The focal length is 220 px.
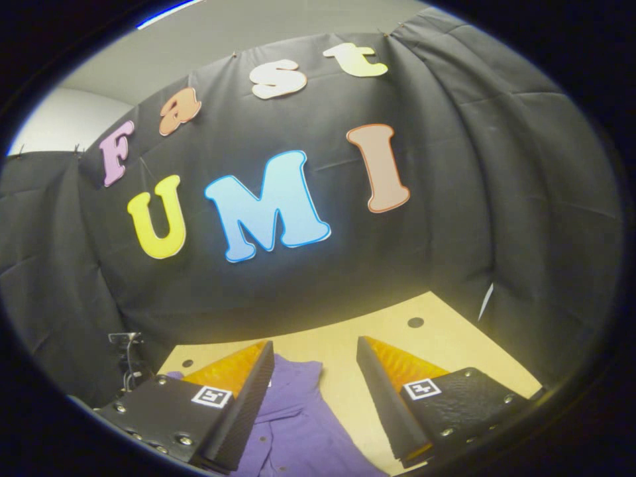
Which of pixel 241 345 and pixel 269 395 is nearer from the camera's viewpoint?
pixel 269 395

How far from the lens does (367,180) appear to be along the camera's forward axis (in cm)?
63.5

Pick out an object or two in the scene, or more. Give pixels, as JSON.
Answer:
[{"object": "purple shirt", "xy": [294, 424]}, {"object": "metal clamp-like fixture", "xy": [127, 361]}]

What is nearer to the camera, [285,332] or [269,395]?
[269,395]

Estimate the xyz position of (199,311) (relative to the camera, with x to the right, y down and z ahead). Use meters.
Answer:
(-0.450, 0.316, 0.679)

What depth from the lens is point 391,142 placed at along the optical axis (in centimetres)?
62.7

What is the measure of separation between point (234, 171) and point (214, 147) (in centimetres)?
13.8

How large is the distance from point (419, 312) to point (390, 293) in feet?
0.436

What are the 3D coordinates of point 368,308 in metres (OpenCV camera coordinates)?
(0.182, 0.284, 0.714)

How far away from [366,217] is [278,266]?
0.327 meters

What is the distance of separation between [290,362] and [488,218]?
88.2cm

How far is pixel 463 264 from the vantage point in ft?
2.177

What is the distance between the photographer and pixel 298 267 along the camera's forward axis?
664 millimetres

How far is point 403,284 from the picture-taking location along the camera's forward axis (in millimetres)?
715

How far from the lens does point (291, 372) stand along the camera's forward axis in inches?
18.89

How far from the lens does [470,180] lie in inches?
23.69

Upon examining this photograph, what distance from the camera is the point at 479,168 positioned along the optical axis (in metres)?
0.575
